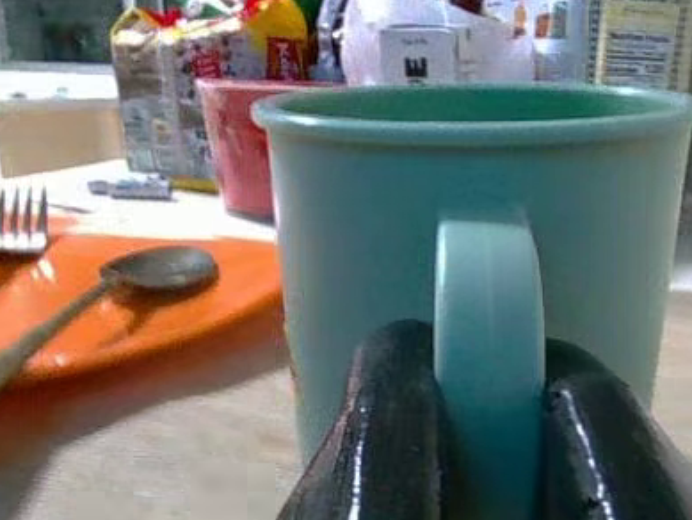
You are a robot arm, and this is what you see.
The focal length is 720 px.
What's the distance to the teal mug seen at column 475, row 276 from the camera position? Approximately 0.082 m
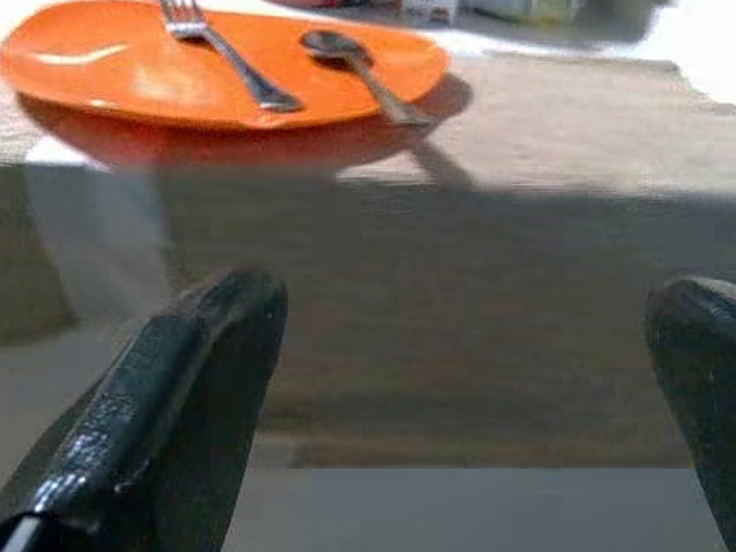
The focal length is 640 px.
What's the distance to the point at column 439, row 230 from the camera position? Approximately 0.272 m
